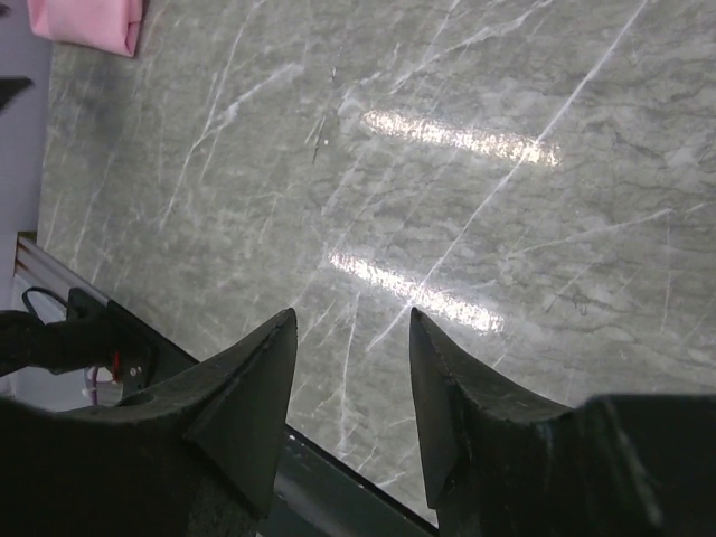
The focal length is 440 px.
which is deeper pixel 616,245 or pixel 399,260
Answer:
pixel 399,260
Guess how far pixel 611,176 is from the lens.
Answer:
25.6 cm
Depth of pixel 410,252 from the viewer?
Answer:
32.9 cm
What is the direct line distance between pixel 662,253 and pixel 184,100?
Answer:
45.1 cm
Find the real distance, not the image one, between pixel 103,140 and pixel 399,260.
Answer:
44.5 cm
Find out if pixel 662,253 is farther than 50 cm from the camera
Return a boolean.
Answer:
false
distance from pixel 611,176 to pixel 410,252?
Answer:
14.0 cm
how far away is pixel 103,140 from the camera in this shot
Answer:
55.0 cm
